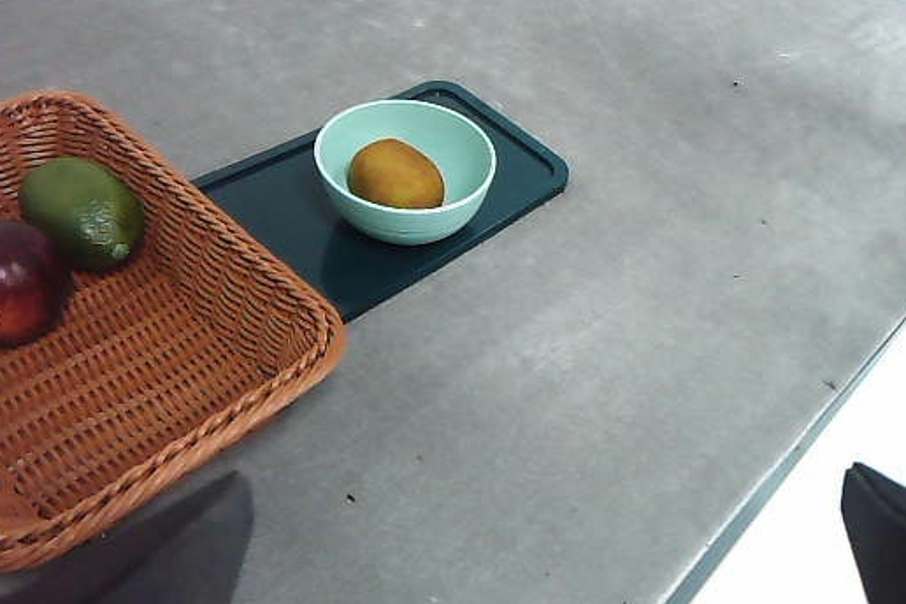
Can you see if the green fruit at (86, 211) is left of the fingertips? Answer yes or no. yes
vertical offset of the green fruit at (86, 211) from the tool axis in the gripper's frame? down: 4.3 cm
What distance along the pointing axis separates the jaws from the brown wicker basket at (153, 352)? ~31.5 cm
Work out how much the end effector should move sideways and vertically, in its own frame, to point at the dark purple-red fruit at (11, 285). left: 28.0 cm, down: 6.8 cm
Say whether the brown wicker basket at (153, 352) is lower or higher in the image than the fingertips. higher
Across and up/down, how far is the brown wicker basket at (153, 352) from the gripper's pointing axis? left: 22.9 cm, down: 11.9 cm
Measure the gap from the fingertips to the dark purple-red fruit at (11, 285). ~40.6 cm
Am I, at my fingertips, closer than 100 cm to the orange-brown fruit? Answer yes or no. yes
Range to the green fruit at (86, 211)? ~45.6 cm
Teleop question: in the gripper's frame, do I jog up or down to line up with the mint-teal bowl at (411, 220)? down
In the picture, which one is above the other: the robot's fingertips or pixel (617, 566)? the robot's fingertips
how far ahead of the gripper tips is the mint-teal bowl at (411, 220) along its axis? ~40.0 cm
